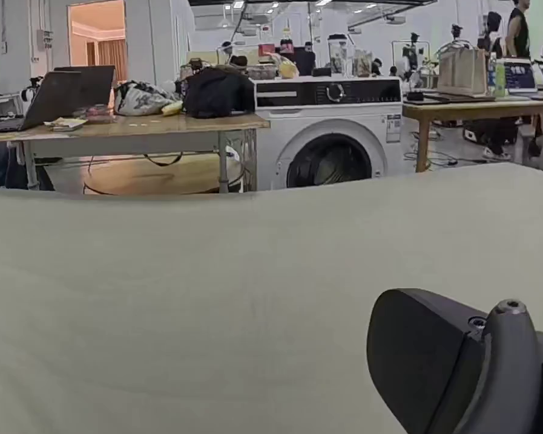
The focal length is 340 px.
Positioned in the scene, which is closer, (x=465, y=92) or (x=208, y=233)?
(x=208, y=233)

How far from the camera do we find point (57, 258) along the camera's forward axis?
518 millimetres

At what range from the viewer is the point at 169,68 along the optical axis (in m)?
5.430

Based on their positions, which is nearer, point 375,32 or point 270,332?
point 270,332

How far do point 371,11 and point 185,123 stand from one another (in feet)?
26.828

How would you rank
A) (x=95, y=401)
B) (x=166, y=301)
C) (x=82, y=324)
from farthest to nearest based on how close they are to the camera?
(x=166, y=301) → (x=82, y=324) → (x=95, y=401)

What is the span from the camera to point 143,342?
0.381 m

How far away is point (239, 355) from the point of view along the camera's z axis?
381mm

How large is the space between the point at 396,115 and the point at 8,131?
1383 millimetres

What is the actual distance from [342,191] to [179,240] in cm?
47.6

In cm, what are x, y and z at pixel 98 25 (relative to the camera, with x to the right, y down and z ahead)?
(-317.0, -356.0, 515.8)

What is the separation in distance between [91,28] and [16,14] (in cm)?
161.4

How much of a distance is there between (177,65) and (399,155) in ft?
18.065

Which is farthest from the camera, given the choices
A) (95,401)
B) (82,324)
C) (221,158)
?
(221,158)

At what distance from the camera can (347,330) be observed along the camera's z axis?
1.392 ft

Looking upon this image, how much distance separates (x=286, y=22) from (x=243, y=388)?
806.3cm

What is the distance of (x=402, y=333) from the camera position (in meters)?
0.099

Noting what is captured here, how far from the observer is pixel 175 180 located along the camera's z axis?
4.550 feet

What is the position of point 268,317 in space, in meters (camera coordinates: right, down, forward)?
(0.001, 0.131, 0.449)

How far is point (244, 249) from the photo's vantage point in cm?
62.3

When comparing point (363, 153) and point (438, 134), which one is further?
point (438, 134)

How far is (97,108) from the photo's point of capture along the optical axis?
1148mm

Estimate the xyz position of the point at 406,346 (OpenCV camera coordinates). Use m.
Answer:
(0.040, 0.039, 0.096)
